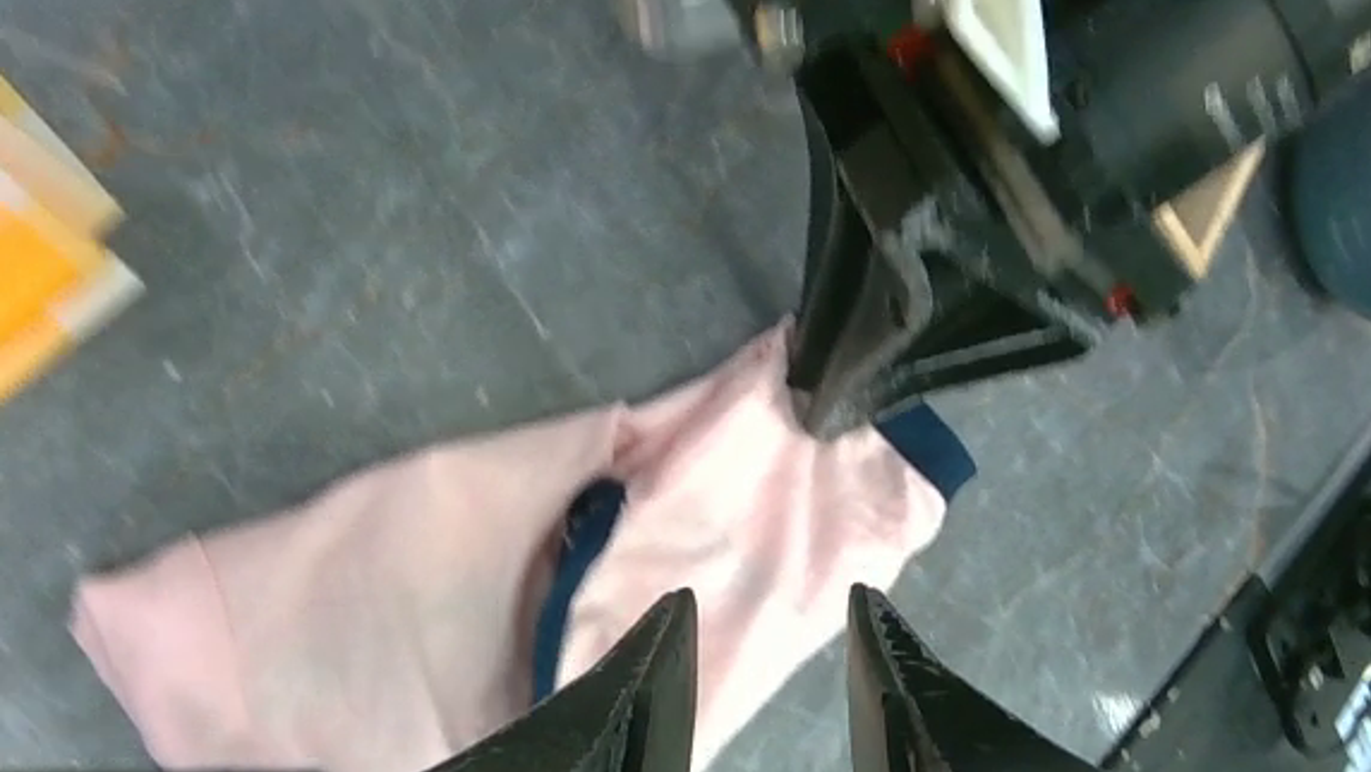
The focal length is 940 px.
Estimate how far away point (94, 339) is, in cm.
18.1
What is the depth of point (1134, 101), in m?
0.15
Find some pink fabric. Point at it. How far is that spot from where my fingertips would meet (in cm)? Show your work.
Where the fingertips would meet: at (769, 610), depth: about 14.9 cm
Pink fabric: at (343, 638), depth: about 19.8 cm
Ahead = object depth - fingertip depth = 19.8 - 14.9 = 4.9 cm
Right of the fingertips: about -9.1 cm
Down from the fingertips: about 1.2 cm
Straight-line distance = sqrt(ahead^2 + right^2 + down^2) = sqrt(4.9^2 + (-9.1)^2 + 1.2^2) = 10.4 cm
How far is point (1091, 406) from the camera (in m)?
0.35
